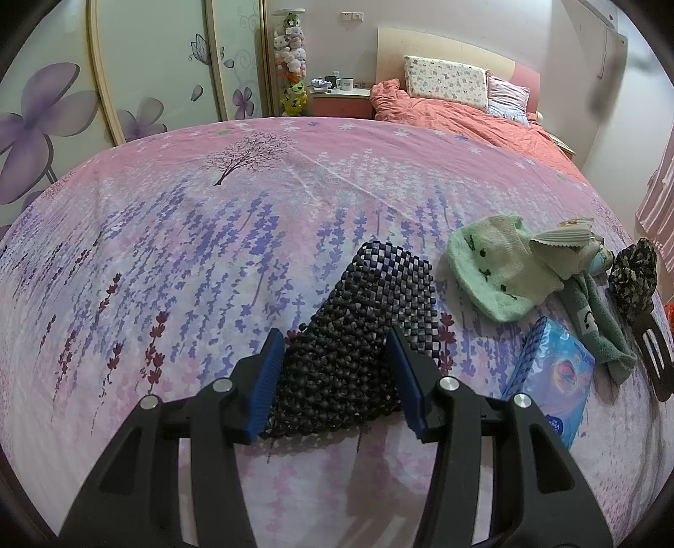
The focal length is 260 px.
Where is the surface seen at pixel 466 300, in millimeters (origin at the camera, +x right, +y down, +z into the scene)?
(81, 15, 145)

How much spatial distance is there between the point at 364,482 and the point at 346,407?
1.48 inches

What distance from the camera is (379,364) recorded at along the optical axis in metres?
0.115

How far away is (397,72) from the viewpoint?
1.450m

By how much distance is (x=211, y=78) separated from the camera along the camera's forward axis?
955 millimetres

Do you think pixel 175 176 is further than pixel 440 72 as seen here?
No

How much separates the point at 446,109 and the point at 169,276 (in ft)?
5.732

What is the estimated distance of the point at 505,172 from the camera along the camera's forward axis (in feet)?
0.859

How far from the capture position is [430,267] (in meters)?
0.150

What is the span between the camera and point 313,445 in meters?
0.098

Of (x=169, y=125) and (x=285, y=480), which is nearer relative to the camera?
(x=285, y=480)

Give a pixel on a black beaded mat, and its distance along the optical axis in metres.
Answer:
(370, 320), 0.126 metres

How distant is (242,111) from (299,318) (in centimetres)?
176.5

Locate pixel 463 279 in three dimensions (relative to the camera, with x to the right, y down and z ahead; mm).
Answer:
(76, 2, 141)

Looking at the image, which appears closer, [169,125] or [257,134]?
[257,134]

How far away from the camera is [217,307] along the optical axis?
0.143m

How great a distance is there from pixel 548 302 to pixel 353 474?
16.9 cm

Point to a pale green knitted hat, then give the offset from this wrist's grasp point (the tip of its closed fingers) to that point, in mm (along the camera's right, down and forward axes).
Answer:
(493, 269), offset (105, -39, 20)

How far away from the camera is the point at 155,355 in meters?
0.120

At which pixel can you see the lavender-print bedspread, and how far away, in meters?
(210,253), 0.170 meters
